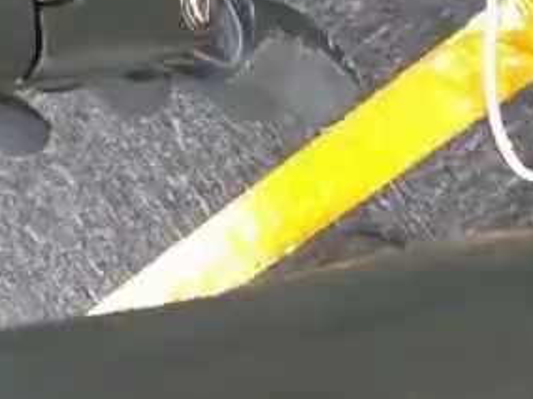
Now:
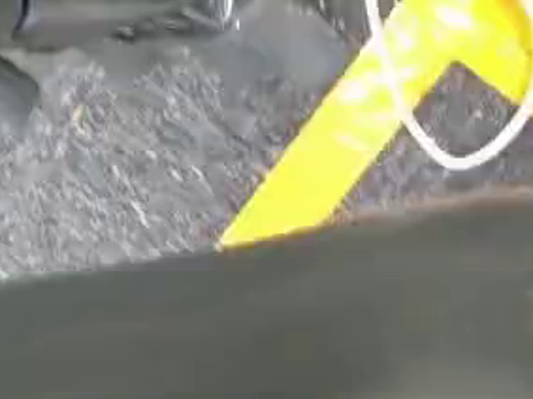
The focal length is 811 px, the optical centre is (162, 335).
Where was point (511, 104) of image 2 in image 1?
out of view
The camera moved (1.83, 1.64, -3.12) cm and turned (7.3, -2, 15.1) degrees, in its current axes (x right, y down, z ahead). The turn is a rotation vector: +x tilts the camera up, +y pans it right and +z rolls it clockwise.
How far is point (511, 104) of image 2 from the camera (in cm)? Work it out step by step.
Match in image 1: out of view, so can't triangulate
Estimated depth ≈ 43.9 cm
